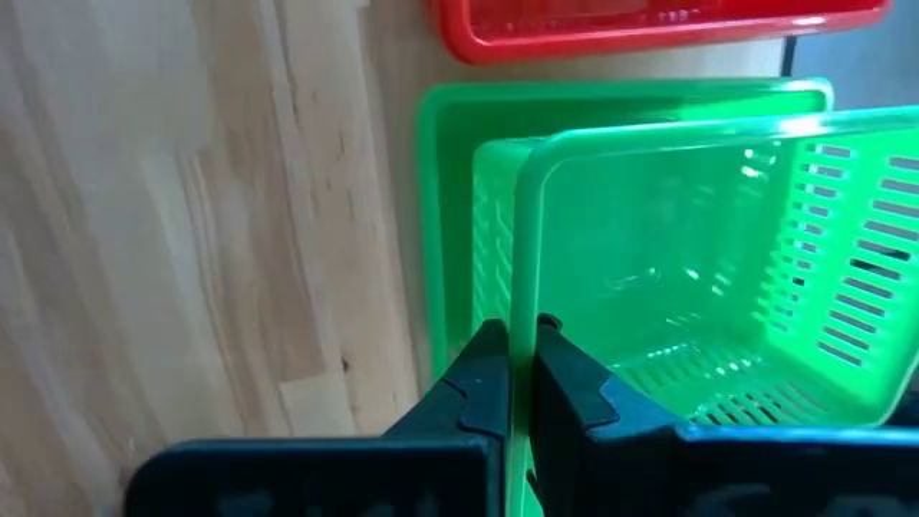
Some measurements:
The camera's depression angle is 63°.
